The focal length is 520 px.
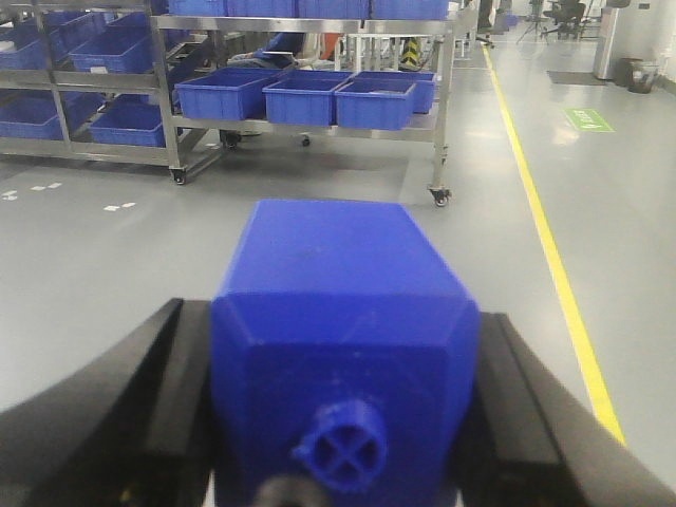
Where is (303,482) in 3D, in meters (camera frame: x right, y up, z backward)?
(-0.003, -0.038, -0.080)

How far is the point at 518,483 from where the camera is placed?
70 mm

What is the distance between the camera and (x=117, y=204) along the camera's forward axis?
264.7 centimetres

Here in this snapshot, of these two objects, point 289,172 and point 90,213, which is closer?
point 90,213

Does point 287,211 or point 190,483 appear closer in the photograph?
point 190,483

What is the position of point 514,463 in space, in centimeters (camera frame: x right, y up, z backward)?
(2.5, -3.1, -7.0)

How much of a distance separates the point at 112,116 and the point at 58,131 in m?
0.303

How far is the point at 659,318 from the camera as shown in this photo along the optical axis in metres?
1.805

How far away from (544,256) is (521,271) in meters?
0.185

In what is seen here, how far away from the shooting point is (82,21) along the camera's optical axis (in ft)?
10.720

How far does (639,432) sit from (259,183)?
208.2 cm

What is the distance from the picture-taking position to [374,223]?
112 millimetres

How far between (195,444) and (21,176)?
3.370 metres

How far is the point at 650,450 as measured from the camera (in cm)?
131.7

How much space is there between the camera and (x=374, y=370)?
7.6 cm

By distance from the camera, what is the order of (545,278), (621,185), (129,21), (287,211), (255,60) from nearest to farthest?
1. (287,211)
2. (545,278)
3. (621,185)
4. (129,21)
5. (255,60)

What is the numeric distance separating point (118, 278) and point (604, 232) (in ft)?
6.809

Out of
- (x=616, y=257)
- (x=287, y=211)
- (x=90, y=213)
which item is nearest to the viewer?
(x=287, y=211)

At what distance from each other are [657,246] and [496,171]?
38.64 inches

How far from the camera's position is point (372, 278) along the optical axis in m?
0.088

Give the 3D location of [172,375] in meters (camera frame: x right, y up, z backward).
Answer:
(-0.025, -0.024, -0.087)

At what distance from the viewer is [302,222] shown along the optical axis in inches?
4.46

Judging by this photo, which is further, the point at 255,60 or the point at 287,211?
the point at 255,60
